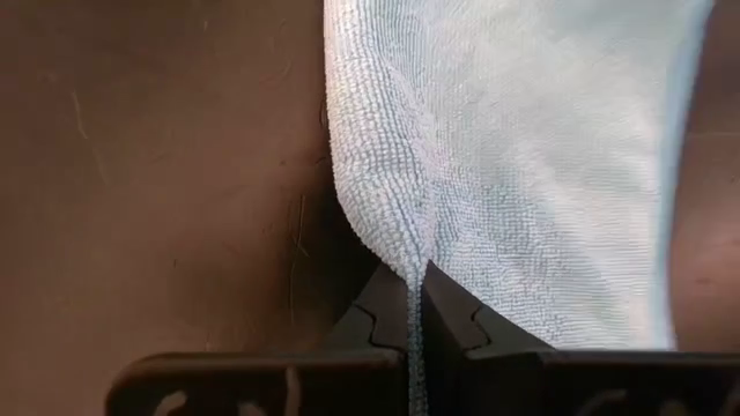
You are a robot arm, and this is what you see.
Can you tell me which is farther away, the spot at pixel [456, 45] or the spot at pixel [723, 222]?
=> the spot at pixel [723, 222]
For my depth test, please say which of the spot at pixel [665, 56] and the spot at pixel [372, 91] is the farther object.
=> the spot at pixel [665, 56]
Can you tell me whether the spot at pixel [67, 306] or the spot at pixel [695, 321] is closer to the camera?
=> the spot at pixel [67, 306]
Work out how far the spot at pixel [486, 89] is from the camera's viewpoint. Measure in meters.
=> 0.145 m
